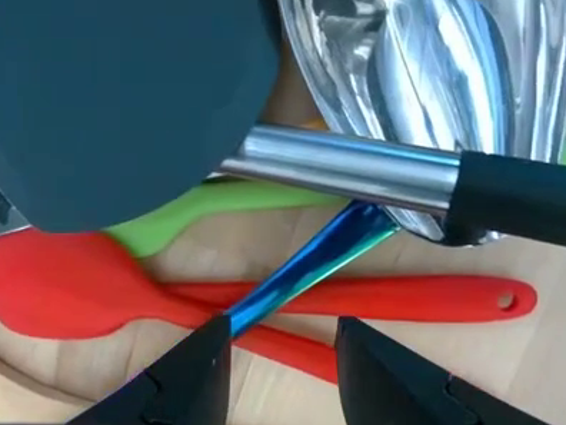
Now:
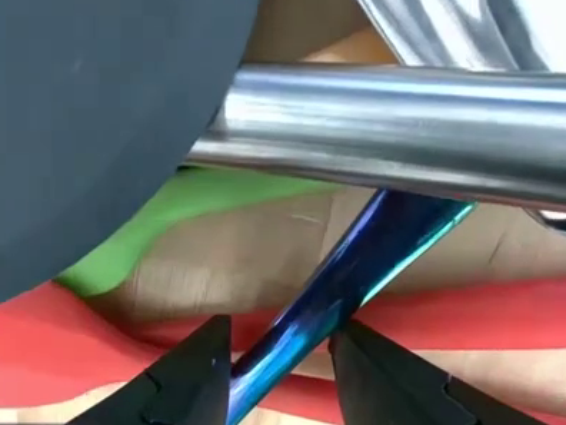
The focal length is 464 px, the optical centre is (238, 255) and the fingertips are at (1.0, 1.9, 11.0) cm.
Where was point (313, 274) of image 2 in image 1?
[287, 261]
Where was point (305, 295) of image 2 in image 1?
[281, 275]
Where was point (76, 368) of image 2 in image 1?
[118, 306]
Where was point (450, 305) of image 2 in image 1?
[369, 288]
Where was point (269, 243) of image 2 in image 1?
[257, 239]
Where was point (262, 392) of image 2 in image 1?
[239, 334]
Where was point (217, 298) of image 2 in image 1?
[220, 271]
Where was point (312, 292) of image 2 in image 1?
[286, 273]
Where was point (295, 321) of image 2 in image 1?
[270, 291]
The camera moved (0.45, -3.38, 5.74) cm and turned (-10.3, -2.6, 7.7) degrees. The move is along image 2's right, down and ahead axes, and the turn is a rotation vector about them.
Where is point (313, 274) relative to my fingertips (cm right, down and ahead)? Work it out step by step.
In image 1: (287, 261)
Lens distortion: small
Corrected for the turn = (287, 261) rotated by (10.3, 2.6, -7.7) degrees = (304, 169)
Parallax in y = 169 − 274 = -105 px
Pixels from centre = 169 − 255 = -86 px
Depth = (focal length × move down − pixels from centre × move ahead) ÷ parallax = (464 × (-3.38) − (-86) × 5.74) ÷ (-105) = (-1568.32 − (-493.64)) ÷ (-105) = -1074.68 ÷ (-105) = 10.2 cm
Right of the camera = (x − centre x) × depth ÷ focal length = (313 − 238) × 10.2 ÷ 464 = 1.6 cm
Down from the camera = (y − centre y) × depth ÷ focal length = (274 − 255) × 10.2 ÷ 464 = 0.4 cm
From the fingertips = (right, down, depth) − fingertips = (1.6, 0.4, 10.2) − (1.0, 1.9, 11.0) = (0.6, -1.5, -0.8) cm
Would the fingertips close on that exact spot? maybe
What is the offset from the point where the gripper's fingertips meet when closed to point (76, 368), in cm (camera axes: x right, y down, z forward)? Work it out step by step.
In image 1: (118, 306)
Lens distortion: small
Corrected for the turn = (118, 306) rotated by (10.3, 2.6, -7.7) degrees = (143, 236)
Parallax in y = 236 − 368 = -132 px
Pixels from centre = 236 − 255 = -19 px
Depth = (focal length × move down − pixels from centre × move ahead) ÷ parallax = (464 × (-3.38) − (-19) × 5.74) ÷ (-132) = (-1568.32 − (-109.06)) ÷ (-132) = -1459.26 ÷ (-132) = 11.1 cm
Right of the camera = (x − centre x) × depth ÷ focal length = (76 − 238) × 11.1 ÷ 464 = -3.9 cm
Down from the camera = (y − centre y) × depth ÷ focal length = (368 − 255) × 11.1 ÷ 464 = 2.7 cm
From the fingertips = (right, down, depth) − fingertips = (-3.9, 2.7, 11.1) − (1.0, 1.9, 11.0) = (-4.9, 0.8, 0.1) cm
Would the fingertips close on that exact spot? maybe
